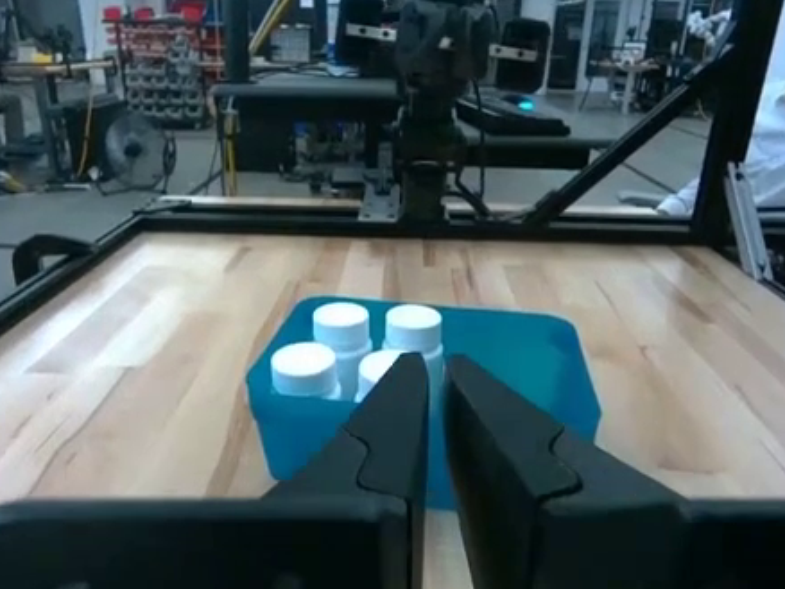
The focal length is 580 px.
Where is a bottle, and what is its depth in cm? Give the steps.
Position in the image: (303, 378)
Opposite edges: (271, 370), (336, 370)
Size in the image = 336 - 271 = 65 px
Actual size ≈ 3.6 cm
Distance = focal length × actual size / size in the image = 580 × 3.6 / 65 = 32.1 cm
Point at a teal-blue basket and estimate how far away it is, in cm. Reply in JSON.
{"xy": [524, 344], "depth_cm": 40.7}
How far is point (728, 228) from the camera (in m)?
0.78
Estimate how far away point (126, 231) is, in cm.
75.3
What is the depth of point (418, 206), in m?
0.75
